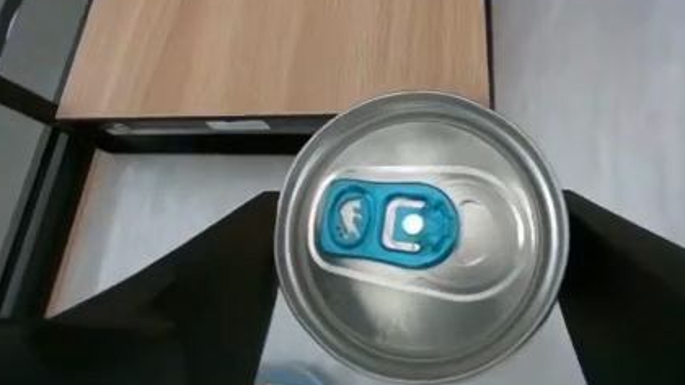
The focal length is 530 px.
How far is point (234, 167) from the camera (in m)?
0.258
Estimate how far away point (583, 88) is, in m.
0.231
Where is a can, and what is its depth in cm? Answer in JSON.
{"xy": [419, 240], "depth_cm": 9.0}
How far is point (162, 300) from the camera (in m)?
0.062
